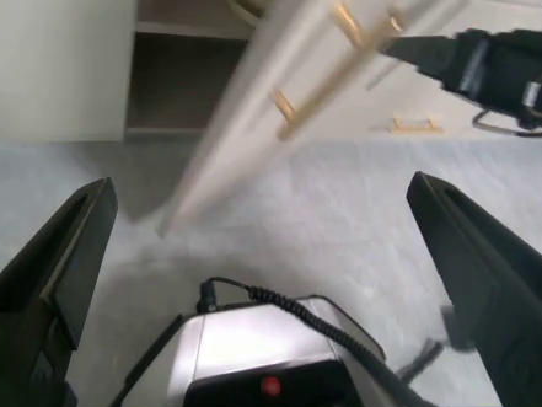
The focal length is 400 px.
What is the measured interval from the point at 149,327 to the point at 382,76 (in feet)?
2.10

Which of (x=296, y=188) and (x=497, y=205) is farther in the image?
(x=497, y=205)

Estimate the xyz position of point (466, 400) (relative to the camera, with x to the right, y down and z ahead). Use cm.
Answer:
(47.8, 48.5, 100.0)

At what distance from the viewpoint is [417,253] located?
3.520ft

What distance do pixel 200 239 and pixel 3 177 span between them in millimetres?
418

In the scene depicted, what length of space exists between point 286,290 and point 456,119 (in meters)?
0.59

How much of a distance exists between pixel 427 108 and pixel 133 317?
760 millimetres

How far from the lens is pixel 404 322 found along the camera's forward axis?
1.00m

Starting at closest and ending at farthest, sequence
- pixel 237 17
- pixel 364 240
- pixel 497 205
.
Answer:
pixel 237 17 → pixel 364 240 → pixel 497 205

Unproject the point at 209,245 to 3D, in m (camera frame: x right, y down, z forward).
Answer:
(-0.137, 0.093, 0.864)

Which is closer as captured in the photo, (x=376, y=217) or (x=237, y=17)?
(x=237, y=17)

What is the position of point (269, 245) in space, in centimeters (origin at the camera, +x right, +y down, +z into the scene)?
(-0.5, 9.8, 91.8)

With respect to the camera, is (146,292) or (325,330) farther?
(146,292)

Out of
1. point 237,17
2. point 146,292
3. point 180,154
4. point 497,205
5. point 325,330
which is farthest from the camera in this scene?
point 497,205

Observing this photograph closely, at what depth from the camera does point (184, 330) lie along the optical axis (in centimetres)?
56.6

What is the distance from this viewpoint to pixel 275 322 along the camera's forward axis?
24.40 inches

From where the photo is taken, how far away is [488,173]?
125.6 cm

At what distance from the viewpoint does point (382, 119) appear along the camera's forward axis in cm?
89.5

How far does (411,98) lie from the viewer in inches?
32.44

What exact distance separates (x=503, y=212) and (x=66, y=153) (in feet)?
3.97

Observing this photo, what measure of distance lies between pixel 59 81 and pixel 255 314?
0.44m

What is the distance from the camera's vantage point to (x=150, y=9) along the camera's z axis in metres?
0.47

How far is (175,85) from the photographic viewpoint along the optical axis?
767mm
